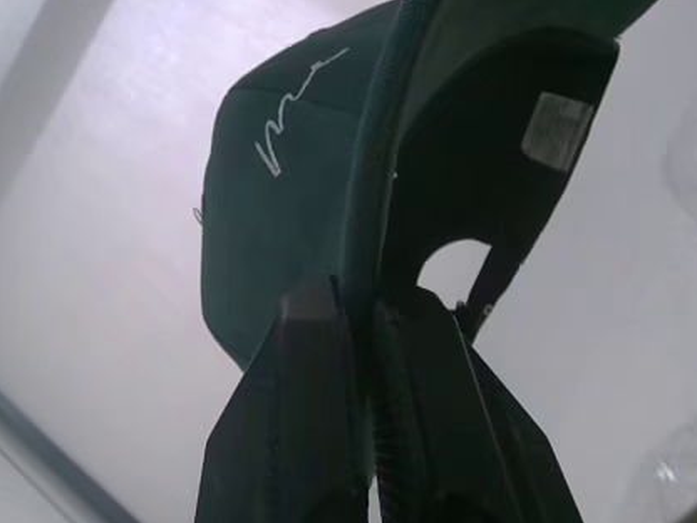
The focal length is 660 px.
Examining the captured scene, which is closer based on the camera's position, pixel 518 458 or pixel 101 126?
pixel 518 458

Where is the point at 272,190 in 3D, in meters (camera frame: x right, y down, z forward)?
(-0.018, -0.017, 0.158)

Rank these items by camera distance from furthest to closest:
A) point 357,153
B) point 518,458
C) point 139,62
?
point 139,62 → point 357,153 → point 518,458

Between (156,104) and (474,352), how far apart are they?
0.697 metres

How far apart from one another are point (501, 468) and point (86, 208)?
2.524ft

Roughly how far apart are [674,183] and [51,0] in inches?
26.53

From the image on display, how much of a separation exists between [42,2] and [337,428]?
0.820 meters

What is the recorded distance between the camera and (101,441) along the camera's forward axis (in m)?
0.786

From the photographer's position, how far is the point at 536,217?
20.2 cm

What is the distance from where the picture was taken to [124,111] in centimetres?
72.6

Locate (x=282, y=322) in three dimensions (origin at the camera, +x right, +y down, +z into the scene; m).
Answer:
(-0.008, 0.008, 0.084)

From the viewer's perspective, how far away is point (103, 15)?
715mm

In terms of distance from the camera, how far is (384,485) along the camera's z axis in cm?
7.7

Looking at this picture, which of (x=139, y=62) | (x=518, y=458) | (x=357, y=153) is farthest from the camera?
(x=139, y=62)

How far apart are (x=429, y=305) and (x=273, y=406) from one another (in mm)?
25

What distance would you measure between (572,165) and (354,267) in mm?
126

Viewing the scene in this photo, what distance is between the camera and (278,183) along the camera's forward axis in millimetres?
156

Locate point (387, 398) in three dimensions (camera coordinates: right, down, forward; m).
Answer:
(0.005, 0.016, 0.078)

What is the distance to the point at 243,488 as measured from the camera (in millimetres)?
65

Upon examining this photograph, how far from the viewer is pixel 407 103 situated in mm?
98

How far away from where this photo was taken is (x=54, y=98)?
0.749m
